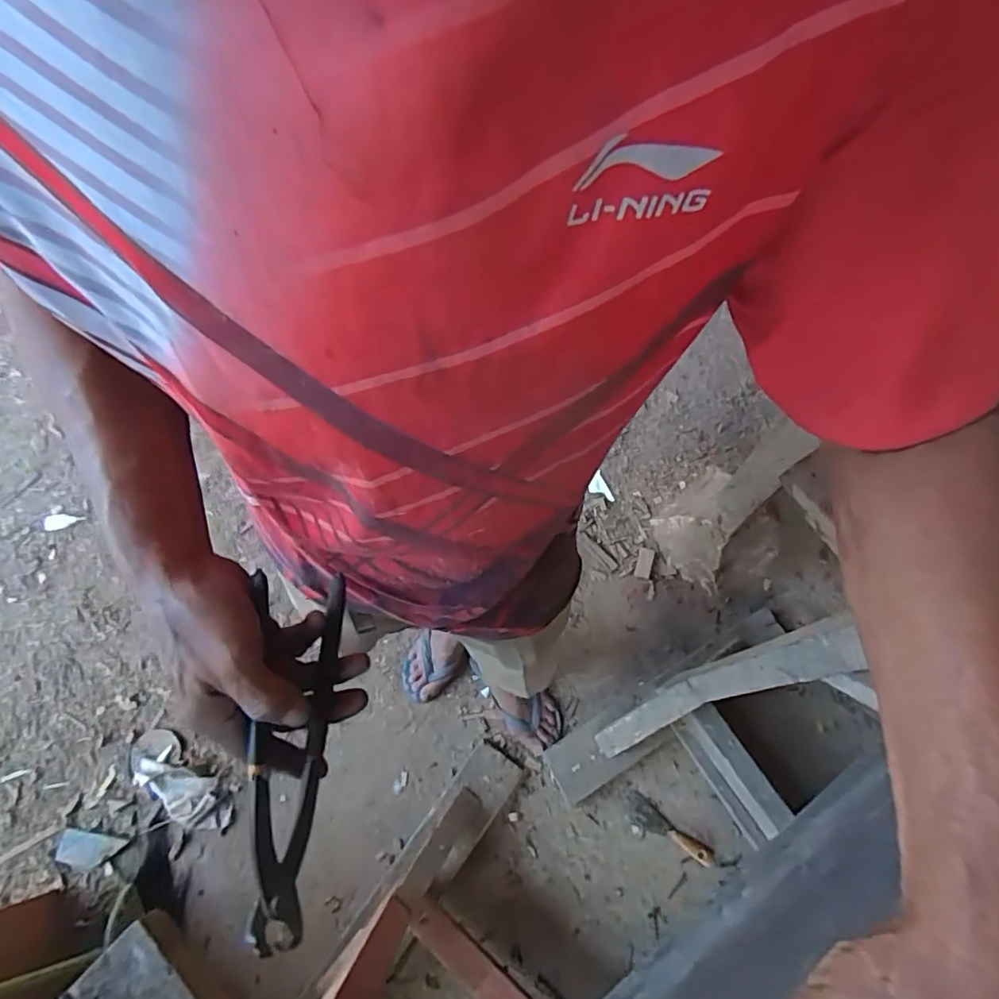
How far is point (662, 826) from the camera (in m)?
1.123
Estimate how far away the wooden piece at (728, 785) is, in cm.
111.9
